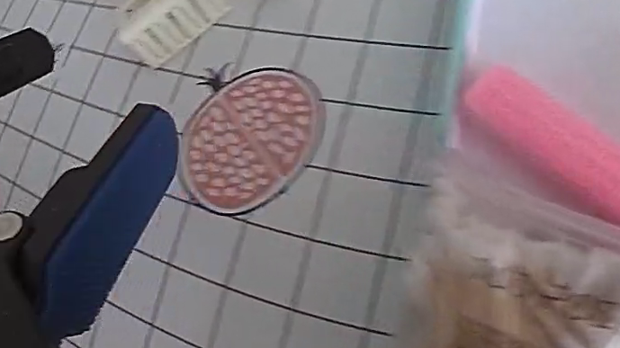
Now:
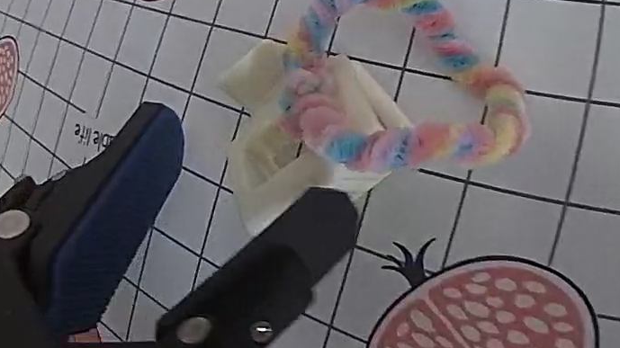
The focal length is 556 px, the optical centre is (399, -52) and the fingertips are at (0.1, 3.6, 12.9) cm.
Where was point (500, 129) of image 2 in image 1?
out of view
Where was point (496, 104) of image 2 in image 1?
out of view
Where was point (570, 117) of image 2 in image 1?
out of view
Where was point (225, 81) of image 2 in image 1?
out of view
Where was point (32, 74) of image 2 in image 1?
out of view
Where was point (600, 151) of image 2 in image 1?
[327, 7]
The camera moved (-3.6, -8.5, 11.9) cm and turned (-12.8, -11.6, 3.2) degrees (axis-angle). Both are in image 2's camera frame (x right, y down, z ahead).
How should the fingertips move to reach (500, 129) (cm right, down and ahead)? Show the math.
Same point in image 1: out of view, so can't triangulate
Depth by eye ≈ 12.6 cm
Right of the camera ≈ 2.4 cm
Down from the camera ≈ 4.3 cm
Offset = (right, down, depth) − fingertips = (2.4, 4.3, 12.6) − (0.1, 3.6, 12.9) = (2.3, 0.7, -0.3) cm
Between the fingers? maybe
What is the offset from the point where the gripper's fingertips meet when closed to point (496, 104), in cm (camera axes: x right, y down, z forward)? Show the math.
Same point in image 1: out of view, so can't triangulate
Depth by eye ≈ 14.8 cm
Right of the camera ≈ 2.7 cm
Down from the camera ≈ 4.3 cm
Offset = (right, down, depth) − fingertips = (2.7, 4.3, 14.8) − (0.1, 3.6, 12.9) = (2.6, 0.7, 1.9) cm
Between the fingers? no
